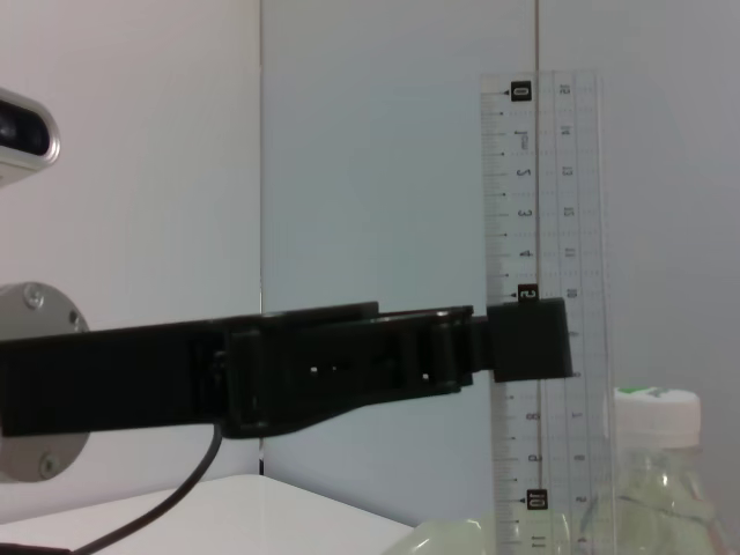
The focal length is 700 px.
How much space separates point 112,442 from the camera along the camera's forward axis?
2.309 ft

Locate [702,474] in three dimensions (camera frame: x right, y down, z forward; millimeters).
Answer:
(204, 123, 445)

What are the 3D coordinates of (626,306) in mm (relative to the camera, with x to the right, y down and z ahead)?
(169, 19, 481)

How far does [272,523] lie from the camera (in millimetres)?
638

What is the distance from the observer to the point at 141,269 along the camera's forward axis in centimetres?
71.5

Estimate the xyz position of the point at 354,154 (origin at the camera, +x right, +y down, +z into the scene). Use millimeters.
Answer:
(-23, -123, 691)

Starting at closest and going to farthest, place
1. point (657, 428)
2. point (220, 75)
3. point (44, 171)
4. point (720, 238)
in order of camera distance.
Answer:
point (657, 428) < point (720, 238) < point (44, 171) < point (220, 75)

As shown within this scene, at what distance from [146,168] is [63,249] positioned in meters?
0.12

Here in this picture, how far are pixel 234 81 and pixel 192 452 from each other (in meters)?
0.41

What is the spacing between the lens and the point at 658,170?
1.522 feet

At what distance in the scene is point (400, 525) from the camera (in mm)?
631

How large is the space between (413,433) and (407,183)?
227mm

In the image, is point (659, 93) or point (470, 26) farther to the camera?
point (470, 26)

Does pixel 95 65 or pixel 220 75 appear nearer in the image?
pixel 95 65

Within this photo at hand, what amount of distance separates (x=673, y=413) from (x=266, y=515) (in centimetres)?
49.8

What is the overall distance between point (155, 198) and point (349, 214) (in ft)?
0.67

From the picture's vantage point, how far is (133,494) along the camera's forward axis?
722 mm

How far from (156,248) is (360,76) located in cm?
27.1

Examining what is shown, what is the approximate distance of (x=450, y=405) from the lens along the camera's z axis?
60.1cm

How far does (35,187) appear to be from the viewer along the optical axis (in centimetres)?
64.2

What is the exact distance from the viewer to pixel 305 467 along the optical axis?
759mm

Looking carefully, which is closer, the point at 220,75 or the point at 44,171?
the point at 44,171

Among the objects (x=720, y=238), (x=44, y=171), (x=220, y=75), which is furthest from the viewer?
(x=220, y=75)
